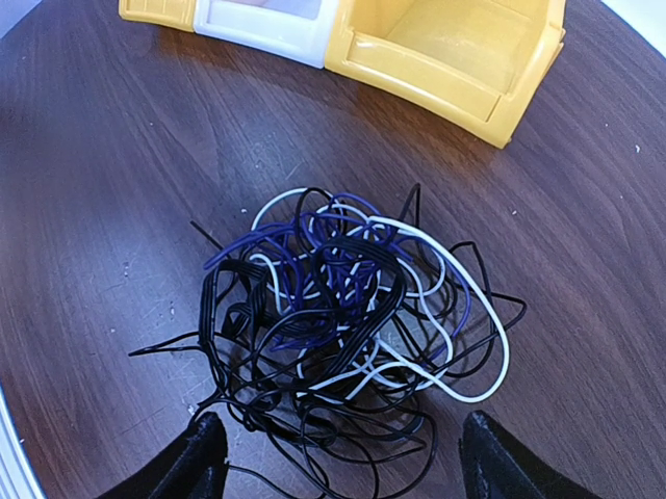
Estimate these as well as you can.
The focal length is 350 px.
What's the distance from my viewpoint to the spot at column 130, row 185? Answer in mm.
approx. 222 mm

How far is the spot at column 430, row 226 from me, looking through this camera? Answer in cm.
approx. 20 cm

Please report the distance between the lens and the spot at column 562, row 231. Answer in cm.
approx. 19 cm

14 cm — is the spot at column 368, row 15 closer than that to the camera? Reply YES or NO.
NO

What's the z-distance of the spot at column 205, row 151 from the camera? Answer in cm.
approx. 22 cm

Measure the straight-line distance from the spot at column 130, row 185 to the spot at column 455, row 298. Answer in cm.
approx. 23 cm

